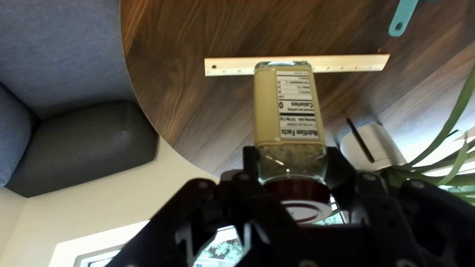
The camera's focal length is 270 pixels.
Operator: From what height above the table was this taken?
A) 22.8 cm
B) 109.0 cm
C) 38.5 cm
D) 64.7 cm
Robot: C
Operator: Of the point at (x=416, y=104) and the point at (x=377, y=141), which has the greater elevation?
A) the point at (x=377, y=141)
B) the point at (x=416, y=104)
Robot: A
